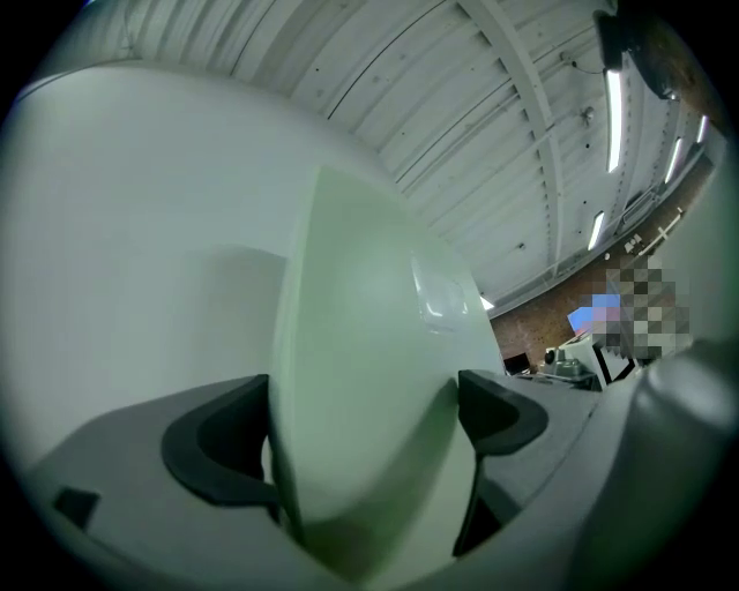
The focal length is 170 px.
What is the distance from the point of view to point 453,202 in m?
1.750

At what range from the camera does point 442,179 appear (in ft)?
4.903

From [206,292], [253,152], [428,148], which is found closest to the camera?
[206,292]

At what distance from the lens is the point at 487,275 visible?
322.8cm

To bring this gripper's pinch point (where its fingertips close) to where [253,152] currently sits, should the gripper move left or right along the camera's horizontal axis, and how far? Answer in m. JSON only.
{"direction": "left", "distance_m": 0.284}

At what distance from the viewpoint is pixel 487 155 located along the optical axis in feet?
4.088

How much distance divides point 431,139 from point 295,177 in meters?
1.482

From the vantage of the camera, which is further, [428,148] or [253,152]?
[428,148]

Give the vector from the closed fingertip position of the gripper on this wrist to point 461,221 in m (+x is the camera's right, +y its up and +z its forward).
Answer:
(1.192, 0.991, 1.888)

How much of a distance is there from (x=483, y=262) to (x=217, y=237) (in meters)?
3.502

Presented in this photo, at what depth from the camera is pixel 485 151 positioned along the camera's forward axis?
1217mm

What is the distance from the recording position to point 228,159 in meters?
0.247

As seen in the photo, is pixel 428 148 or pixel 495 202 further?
pixel 495 202

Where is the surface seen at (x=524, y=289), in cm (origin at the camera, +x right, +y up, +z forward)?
(409.4, 11.5, 365.8)

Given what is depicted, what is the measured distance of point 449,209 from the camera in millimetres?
1835

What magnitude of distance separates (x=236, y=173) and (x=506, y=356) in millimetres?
5751

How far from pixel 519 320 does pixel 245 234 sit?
5.756m

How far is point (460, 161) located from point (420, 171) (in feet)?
1.359

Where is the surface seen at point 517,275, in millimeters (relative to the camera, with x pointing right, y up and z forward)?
(3522, 431, 3355)

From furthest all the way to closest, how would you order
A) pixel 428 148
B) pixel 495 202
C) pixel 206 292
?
pixel 495 202 > pixel 428 148 > pixel 206 292

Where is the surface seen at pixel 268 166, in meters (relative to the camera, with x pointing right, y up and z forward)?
(-0.227, 0.289, 0.312)

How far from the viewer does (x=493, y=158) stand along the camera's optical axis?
4.169ft

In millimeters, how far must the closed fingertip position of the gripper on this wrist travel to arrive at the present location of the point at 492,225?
2829

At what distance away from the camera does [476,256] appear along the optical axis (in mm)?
2657

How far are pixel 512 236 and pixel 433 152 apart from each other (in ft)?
6.608
